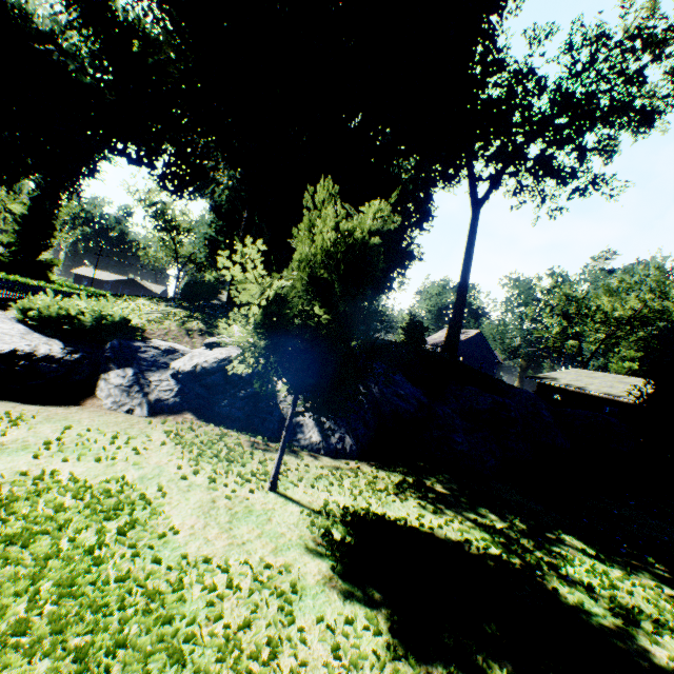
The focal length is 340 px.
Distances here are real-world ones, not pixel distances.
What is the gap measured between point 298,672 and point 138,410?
21.3ft

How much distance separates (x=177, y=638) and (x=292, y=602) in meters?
1.06

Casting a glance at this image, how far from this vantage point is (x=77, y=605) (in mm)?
2828

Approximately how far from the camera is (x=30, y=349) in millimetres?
7301

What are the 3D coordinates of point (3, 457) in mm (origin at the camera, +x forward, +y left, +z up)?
(4680, 4629, -1674)

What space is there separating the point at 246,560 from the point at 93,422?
4715 millimetres

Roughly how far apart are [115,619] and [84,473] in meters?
2.67

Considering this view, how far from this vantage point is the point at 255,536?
14.1 feet

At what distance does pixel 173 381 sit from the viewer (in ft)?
27.9

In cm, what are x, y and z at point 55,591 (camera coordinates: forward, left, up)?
(287, 240, -216)

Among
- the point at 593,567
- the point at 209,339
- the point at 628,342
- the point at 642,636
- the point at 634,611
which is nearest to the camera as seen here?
the point at 642,636

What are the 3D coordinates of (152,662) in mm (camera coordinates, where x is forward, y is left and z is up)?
(2529, 1387, -2446)

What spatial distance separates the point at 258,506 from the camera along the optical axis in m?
5.03

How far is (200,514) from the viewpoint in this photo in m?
4.48

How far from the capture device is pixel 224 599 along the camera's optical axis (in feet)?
10.6

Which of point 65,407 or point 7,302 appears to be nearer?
point 65,407

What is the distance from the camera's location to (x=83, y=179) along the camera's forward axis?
3388 centimetres

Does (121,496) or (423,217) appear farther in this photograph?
(423,217)

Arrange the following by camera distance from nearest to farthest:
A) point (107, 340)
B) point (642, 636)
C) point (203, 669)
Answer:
point (203, 669)
point (642, 636)
point (107, 340)

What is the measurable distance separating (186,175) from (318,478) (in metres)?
26.0

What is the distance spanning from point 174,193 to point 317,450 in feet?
76.7

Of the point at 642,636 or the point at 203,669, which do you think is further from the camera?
the point at 642,636

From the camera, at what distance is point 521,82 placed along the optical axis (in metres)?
17.0
